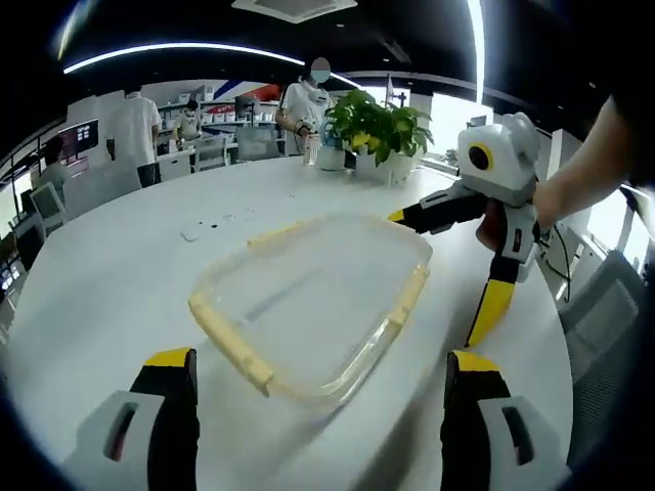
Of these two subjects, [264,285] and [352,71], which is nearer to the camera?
[264,285]

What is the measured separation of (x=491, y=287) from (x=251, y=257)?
171 mm

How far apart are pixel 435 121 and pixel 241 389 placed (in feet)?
20.443

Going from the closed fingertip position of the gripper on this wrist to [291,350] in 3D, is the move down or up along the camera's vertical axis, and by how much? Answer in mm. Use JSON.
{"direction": "down", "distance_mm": 28}

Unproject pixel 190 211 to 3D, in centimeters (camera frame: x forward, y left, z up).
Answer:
(39.3, 28.7, 8.8)

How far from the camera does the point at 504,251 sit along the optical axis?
0.399 feet

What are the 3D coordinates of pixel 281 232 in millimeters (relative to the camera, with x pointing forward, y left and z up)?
(172, 35, 16)

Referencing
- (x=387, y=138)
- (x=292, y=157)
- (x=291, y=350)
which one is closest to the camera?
(x=291, y=350)

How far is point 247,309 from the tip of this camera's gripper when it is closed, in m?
0.099

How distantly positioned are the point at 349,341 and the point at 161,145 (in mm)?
6057

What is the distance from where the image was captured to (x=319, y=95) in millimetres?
1257

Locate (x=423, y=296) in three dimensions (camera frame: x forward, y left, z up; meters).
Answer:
(0.227, -0.112, -0.050)

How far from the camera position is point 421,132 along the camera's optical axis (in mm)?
597

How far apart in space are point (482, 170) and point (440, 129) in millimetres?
5919

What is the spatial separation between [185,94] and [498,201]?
654.1cm

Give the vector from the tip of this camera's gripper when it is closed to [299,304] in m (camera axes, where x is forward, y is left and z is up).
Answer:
(0.082, 0.023, 0.000)

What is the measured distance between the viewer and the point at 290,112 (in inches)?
51.33

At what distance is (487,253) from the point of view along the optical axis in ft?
1.117

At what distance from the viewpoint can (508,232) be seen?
127 millimetres

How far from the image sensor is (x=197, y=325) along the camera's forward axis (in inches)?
6.51

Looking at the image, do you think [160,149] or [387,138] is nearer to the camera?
[387,138]

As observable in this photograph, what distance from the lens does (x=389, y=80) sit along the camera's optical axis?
5.139ft

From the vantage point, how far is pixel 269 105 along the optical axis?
4.607m

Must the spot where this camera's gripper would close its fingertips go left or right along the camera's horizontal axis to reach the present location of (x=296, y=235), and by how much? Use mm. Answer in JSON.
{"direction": "left", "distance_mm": 23}

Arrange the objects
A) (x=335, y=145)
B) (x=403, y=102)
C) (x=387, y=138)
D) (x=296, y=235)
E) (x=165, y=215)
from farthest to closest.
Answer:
1. (x=403, y=102)
2. (x=335, y=145)
3. (x=387, y=138)
4. (x=165, y=215)
5. (x=296, y=235)

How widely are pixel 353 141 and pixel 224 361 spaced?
616 millimetres

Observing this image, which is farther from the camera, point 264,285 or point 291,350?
point 264,285
